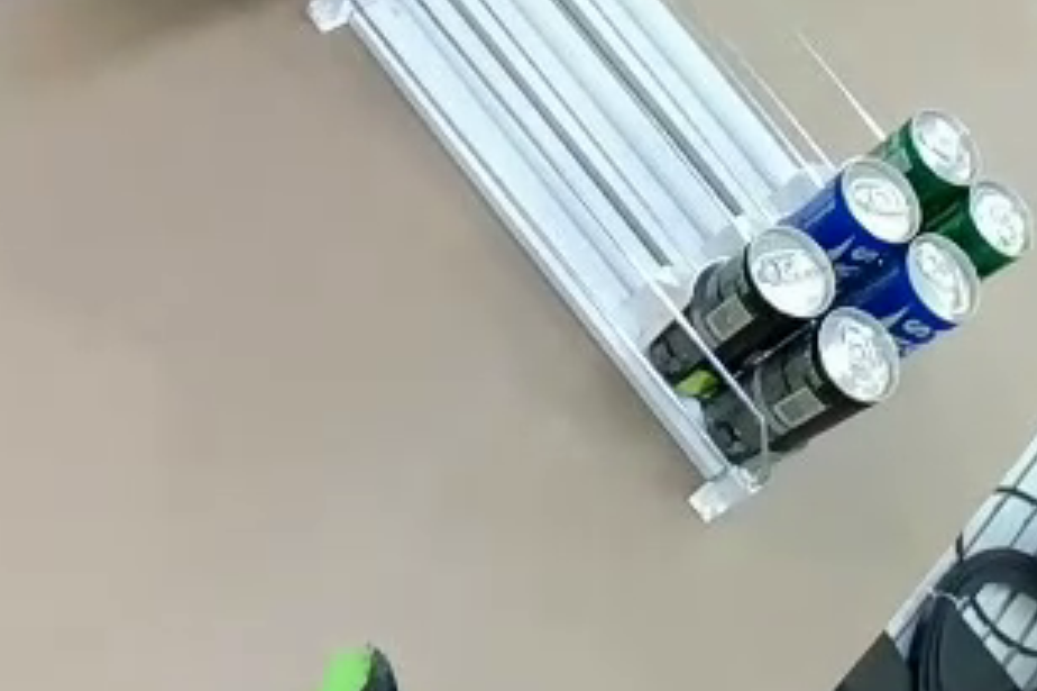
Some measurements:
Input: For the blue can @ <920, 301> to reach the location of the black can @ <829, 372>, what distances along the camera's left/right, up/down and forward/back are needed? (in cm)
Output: left: 5.3 centimetres, down: 3.6 centimetres and back: 3.0 centimetres
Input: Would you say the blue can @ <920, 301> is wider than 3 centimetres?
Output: yep
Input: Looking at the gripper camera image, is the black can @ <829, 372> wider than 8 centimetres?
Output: nope
